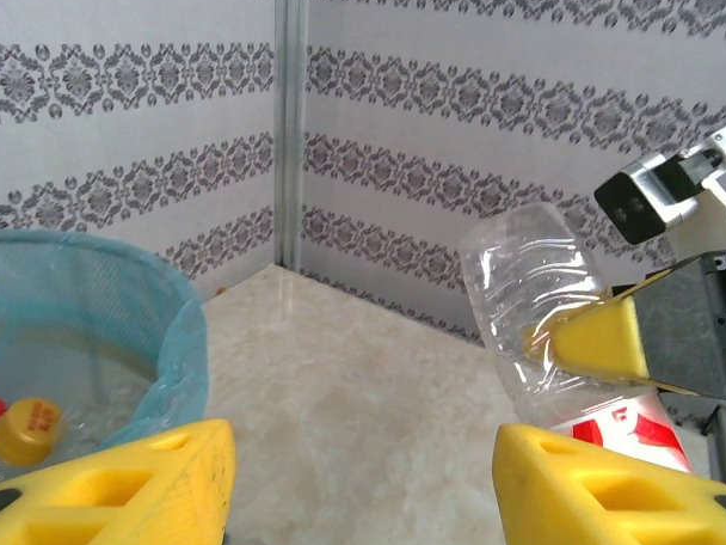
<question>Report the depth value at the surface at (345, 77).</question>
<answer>approximately 0.724 m</answer>
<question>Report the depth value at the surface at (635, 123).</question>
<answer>approximately 0.563 m</answer>
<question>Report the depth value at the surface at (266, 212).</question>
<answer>approximately 0.848 m</answer>
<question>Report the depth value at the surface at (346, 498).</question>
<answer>approximately 0.469 m</answer>
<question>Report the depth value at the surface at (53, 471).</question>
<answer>approximately 0.069 m</answer>
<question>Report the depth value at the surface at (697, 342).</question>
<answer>approximately 0.198 m</answer>
